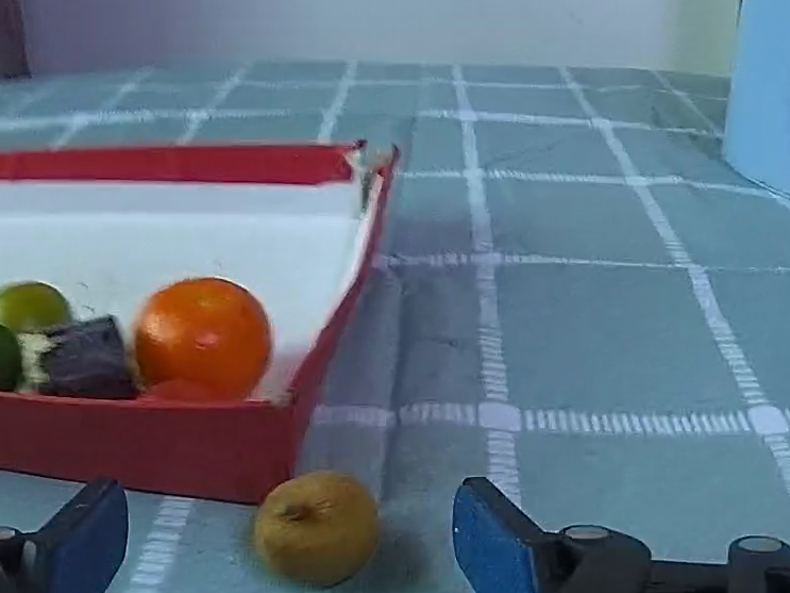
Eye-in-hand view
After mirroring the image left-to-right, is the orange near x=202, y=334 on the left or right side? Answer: right
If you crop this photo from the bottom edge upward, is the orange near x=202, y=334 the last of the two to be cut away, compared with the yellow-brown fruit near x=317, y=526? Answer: yes
